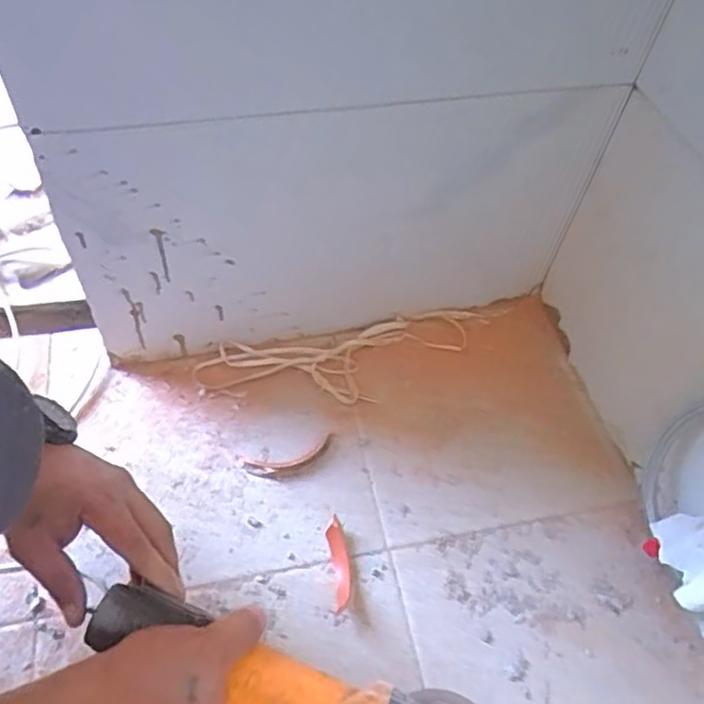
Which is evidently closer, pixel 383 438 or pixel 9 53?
pixel 9 53

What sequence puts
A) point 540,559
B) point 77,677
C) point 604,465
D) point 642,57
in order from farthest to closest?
point 604,465, point 540,559, point 642,57, point 77,677

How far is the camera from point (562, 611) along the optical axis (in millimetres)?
565

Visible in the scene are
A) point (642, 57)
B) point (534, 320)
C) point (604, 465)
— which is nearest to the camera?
point (642, 57)

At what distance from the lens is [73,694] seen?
13.21 inches

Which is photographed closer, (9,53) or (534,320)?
(9,53)

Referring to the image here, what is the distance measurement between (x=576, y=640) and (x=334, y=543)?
22.4cm

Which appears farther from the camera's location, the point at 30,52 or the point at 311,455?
the point at 311,455

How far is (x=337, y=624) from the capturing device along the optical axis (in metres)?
0.54

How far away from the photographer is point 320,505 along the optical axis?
1.972 feet

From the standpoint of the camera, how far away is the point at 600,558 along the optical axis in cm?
59.4

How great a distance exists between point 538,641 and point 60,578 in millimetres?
387

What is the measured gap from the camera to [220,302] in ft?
2.10

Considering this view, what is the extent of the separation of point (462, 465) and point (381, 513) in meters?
0.10

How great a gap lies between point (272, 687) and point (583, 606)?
12.43 inches

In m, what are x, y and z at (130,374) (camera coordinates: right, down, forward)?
(-0.233, 0.023, 0.675)

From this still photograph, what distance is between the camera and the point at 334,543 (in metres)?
0.56

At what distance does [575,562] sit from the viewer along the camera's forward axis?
0.59m

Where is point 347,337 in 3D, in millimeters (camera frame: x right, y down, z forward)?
(-5, -16, 721)

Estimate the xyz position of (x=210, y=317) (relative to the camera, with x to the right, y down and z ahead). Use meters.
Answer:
(-0.144, -0.036, 0.656)

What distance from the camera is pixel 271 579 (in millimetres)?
560

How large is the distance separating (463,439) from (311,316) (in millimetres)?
208

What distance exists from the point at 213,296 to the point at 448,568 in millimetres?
340
